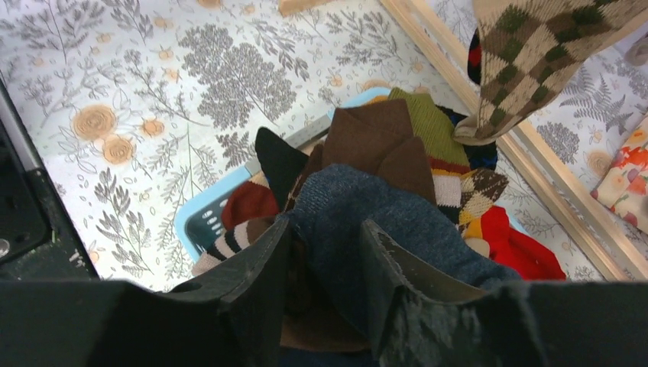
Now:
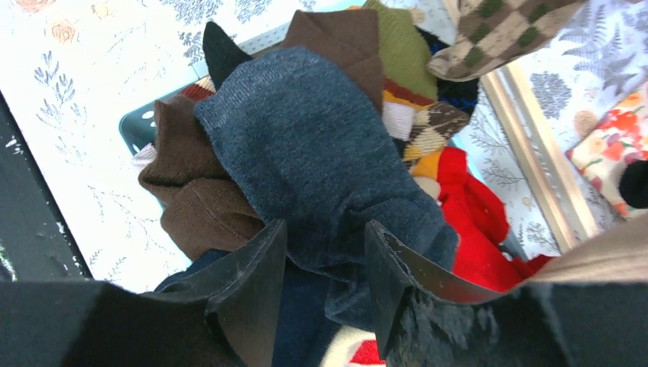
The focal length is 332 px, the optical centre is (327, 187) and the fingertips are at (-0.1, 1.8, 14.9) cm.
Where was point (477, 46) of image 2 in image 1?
[498, 107]
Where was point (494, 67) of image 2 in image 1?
[514, 124]
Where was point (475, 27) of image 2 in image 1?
[496, 92]
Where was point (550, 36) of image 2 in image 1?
[558, 91]
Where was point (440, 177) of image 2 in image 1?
[485, 235]
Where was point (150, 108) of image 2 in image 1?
[209, 208]
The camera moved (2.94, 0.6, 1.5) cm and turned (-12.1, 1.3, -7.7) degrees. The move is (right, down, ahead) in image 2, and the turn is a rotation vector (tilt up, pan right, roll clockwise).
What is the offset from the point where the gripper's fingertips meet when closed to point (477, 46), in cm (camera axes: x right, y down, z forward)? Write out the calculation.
Same point in image 1: (498, 107)
Lens distortion: small
Corrected for the turn = (498, 107) rotated by (12.1, -1.3, 7.7) degrees = (515, 55)
Disparity in x = 515 − 477 = 38 px
Pixels from centre = 515 − 327 = 188 px
Depth = (focal length × move right − pixels from centre × move ahead) / disparity = (332 × 2.94 − 188 × 1.5) / 38 = (976.08 − 282) / 38 = 694.08 / 38 = 18.3 cm
Right of the camera ≈ 8.4 cm
Down from the camera ≈ -7.9 cm
Offset = (right, down, depth) − fingertips = (8.4, -7.9, 18.3) − (-0.1, 1.8, 14.9) = (8.5, -9.7, 3.4) cm
Between the fingers? no
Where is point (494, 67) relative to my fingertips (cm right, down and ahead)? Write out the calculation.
Same point in image 1: (514, 124)
Lens distortion: small
Corrected for the turn = (514, 124) rotated by (12.1, -1.3, 7.7) degrees = (526, 76)
Disparity in x = 526 − 494 = 32 px
Pixels from centre = 526 − 327 = 199 px
Depth = (focal length × move right − pixels from centre × move ahead) / disparity = (332 × 2.94 − 199 × 1.5) / 32 = (976.08 − 298.5) / 32 = 677.58 / 32 = 21.2 cm
Right of the camera = (x − centre x) × depth / focal length = (494 − 327) × 21.2 / 332 = 10.7 cm
Down from the camera = (y − centre y) × depth / focal length = (67 − 187) × 21.2 / 332 = -7.7 cm
Offset = (right, down, depth) − fingertips = (10.7, -7.7, 21.2) − (-0.1, 1.8, 14.9) = (10.8, -9.5, 6.3) cm
Between the fingers? no
